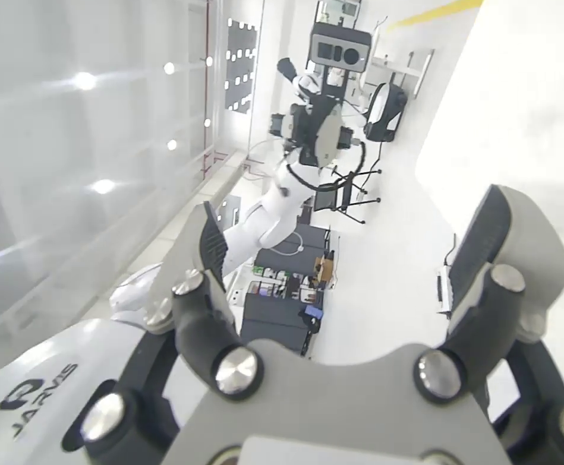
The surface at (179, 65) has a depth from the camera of 6591 mm.
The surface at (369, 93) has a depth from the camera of 3021 mm.
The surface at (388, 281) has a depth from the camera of 2367 mm.
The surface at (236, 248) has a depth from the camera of 557 mm.
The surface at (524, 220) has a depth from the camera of 65 mm.
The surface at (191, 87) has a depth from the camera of 7109 mm.
